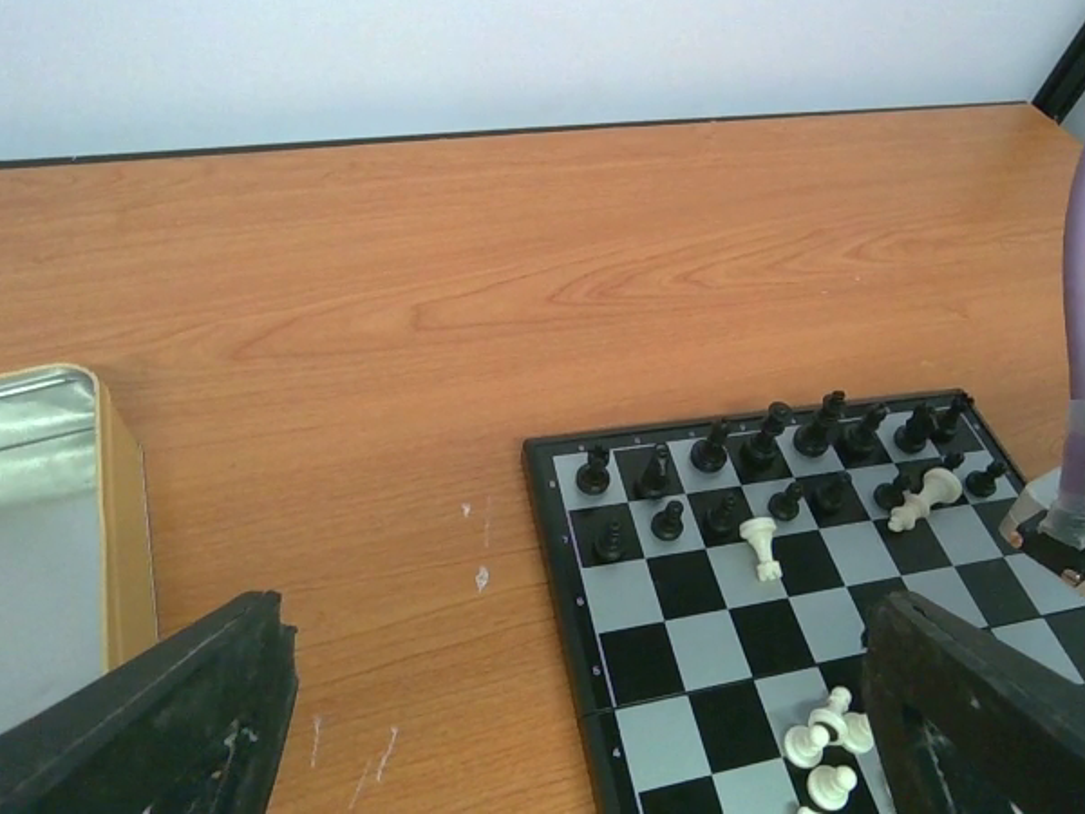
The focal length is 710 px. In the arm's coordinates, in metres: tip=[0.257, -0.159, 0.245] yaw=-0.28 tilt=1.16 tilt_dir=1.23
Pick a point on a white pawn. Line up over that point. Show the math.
White pawn: pixel (827, 785)
Spot straight below the gripper: below the image
Error right in the image ~ 0.127 m
Error up in the image ~ 0.029 m
Image right, in the arm's axes = (cos(yaw), sin(yaw)) = (cos(-0.28), sin(-0.28)) = (0.961, -0.276)
Image up, in the arm's axes = (-sin(yaw), cos(yaw)) = (0.276, 0.961)
Move = error right * image right + error up * image up = 0.127 * (0.961, -0.276) + 0.029 * (0.276, 0.961) = (0.130, -0.007) m
New position = tip + move = (0.257, -0.159) + (0.130, -0.007) = (0.387, -0.166) m
Length of the move = sqrt(0.130**2 + (-0.007)**2) = 0.130 m
Lined up before the move (within 0.02 m)? 0.130 >= 0.02, so no
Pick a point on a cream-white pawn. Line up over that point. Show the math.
Cream-white pawn: pixel (941, 483)
Spot straight below the gripper: below the image
Error right in the image ~ 0.219 m
Error up in the image ~ 0.172 m
Image right, in the arm's axes = (cos(yaw), sin(yaw)) = (cos(-0.28), sin(-0.28)) = (0.961, -0.276)
Image up, in the arm's axes = (-sin(yaw), cos(yaw)) = (0.276, 0.961)
Move = error right * image right + error up * image up = 0.219 * (0.961, -0.276) + 0.172 * (0.276, 0.961) = (0.258, 0.105) m
New position = tip + move = (0.257, -0.159) + (0.258, 0.105) = (0.515, -0.054) m
Length of the move = sqrt(0.258**2 + 0.105**2) = 0.279 m
Lined up before the move (within 0.02 m)? 0.279 >= 0.02, so no
